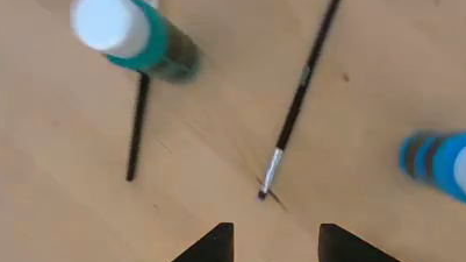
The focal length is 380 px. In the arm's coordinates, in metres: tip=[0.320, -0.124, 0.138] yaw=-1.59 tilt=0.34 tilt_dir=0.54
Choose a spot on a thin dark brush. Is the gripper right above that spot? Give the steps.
Thin dark brush: at (299, 92)
Where the gripper would land: (296, 188)
Offset right in the image: about 0.002 m
Offset up in the image: about 0.063 m
Image right, in the arm's axes = (cos(yaw), sin(yaw)) = (cos(-1.59), sin(-1.59)) = (-0.019, -1.000)
Image up, in the arm's axes = (-sin(yaw), cos(yaw)) = (1.000, -0.019)
Move = offset right * image right + offset up * image up = 0.002 * (-0.019, -1.000) + 0.063 * (1.000, -0.019) = (0.063, -0.003) m
New position = tip + move = (0.320, -0.124) + (0.063, -0.003) = (0.383, -0.127) m
Distance to move = sqrt(0.063^2 + (-0.003)^2) = 0.063 m
Lined up (within 0.02 m)? 0.063 >= 0.02, so no
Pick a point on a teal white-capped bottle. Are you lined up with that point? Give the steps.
Teal white-capped bottle: at (135, 37)
Where the gripper would land: (296, 188)
Offset right in the image: about -0.065 m
Offset up in the image: about 0.076 m
Image right, in the arm's axes = (cos(yaw), sin(yaw)) = (cos(-1.59), sin(-1.59)) = (-0.019, -1.000)
Image up, in the arm's axes = (-sin(yaw), cos(yaw)) = (1.000, -0.019)
Move = offset right * image right + offset up * image up = -0.065 * (-0.019, -1.000) + 0.076 * (1.000, -0.019) = (0.077, 0.064) m
New position = tip + move = (0.320, -0.124) + (0.077, 0.064) = (0.397, -0.060) m
Distance to move = sqrt(0.077^2 + 0.064^2) = 0.100 m
Lined up (within 0.02 m)? 0.100 >= 0.02, so no
